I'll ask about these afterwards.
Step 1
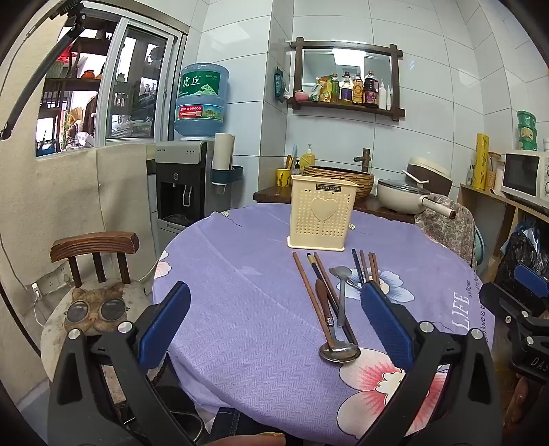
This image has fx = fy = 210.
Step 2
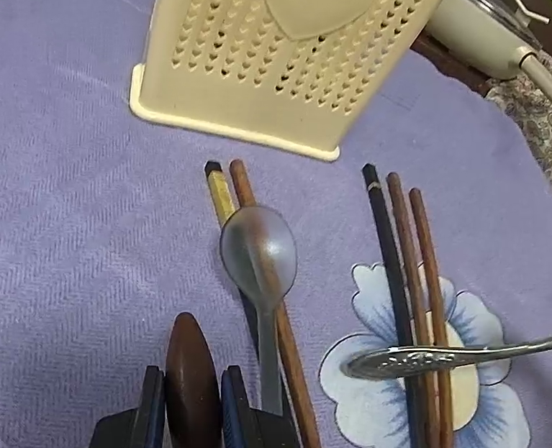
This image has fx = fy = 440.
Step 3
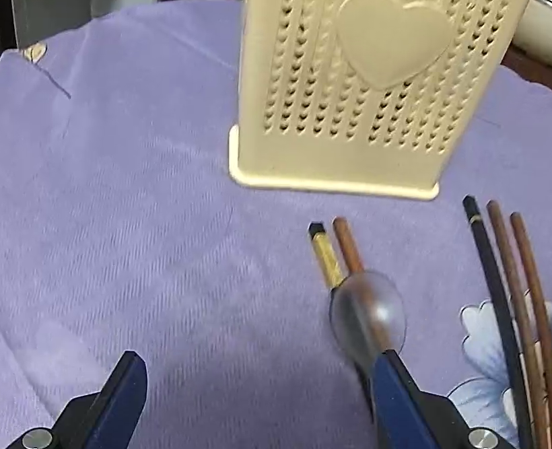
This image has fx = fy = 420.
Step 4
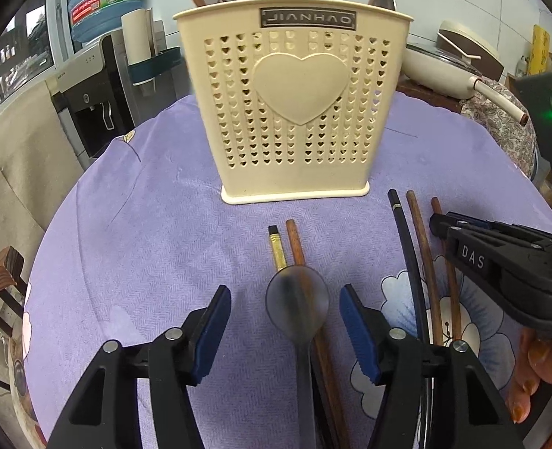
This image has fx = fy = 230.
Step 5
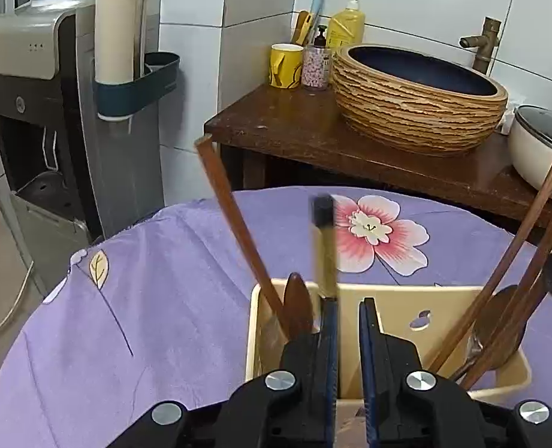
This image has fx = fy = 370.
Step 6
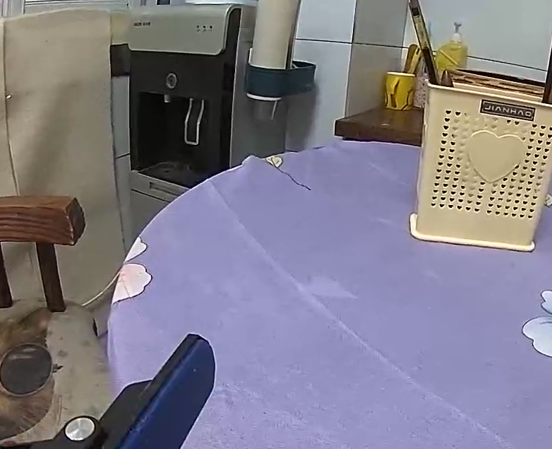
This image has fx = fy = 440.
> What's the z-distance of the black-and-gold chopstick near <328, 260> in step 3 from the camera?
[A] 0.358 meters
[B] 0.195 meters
B
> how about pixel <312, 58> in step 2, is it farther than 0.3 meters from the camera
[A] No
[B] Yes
A
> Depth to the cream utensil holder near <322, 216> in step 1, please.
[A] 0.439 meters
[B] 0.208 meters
A
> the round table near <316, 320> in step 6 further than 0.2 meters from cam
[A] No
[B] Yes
B
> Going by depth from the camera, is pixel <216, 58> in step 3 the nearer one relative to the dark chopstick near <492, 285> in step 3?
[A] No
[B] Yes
A
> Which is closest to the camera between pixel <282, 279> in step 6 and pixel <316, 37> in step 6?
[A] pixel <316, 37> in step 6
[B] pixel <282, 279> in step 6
B
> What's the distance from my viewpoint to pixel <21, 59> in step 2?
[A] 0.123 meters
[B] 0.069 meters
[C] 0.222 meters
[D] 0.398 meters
C
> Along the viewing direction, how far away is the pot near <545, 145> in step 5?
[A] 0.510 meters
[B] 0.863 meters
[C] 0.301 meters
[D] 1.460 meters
A
